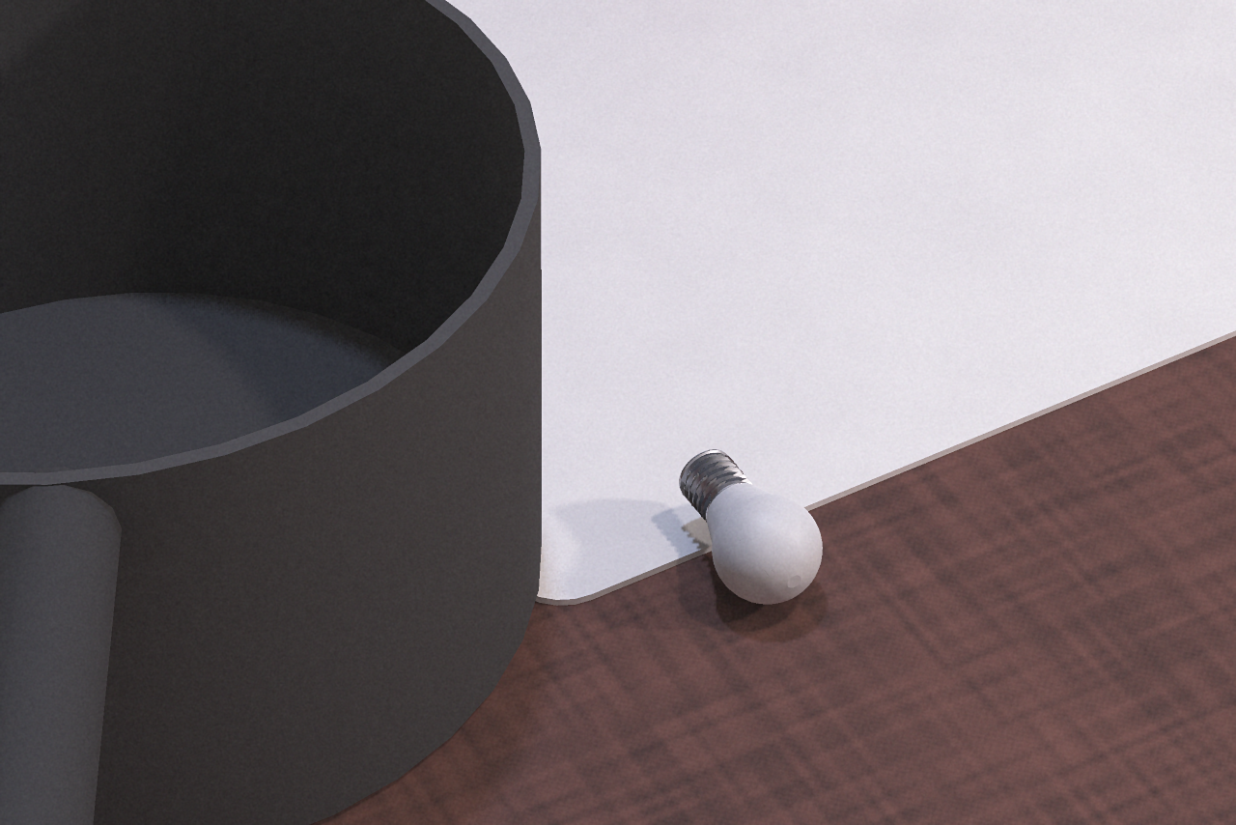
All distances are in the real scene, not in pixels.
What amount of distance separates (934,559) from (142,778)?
16.8 cm

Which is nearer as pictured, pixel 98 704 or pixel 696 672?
pixel 98 704

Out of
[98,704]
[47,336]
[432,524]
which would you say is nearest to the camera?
[98,704]

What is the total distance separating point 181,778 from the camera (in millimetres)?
708

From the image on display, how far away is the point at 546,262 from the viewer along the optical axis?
85.4cm

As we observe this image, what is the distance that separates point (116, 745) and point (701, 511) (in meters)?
0.135

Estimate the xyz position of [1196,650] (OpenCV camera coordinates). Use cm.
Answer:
(11.0, 4.5, 76.2)

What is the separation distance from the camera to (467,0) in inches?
36.56

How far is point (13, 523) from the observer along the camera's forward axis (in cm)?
65.0

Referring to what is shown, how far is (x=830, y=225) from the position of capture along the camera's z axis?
862 millimetres

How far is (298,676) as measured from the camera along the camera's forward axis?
2.308 feet

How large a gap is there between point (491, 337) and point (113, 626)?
8.3cm

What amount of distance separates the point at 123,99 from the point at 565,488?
12.0cm

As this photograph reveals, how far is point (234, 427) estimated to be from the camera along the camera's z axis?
0.808 meters

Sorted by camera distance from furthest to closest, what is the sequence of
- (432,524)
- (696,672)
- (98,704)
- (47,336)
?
(47,336)
(696,672)
(432,524)
(98,704)

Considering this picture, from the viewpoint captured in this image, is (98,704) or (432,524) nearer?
(98,704)

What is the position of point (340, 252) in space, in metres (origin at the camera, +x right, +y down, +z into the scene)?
(-0.057, -0.033, 0.821)

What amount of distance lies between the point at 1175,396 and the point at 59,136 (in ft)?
0.766

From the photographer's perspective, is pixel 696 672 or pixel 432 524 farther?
pixel 696 672

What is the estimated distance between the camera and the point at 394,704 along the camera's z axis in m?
0.724

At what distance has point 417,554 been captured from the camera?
2.321ft

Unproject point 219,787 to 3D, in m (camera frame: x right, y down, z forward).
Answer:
(-0.071, 0.067, 0.713)
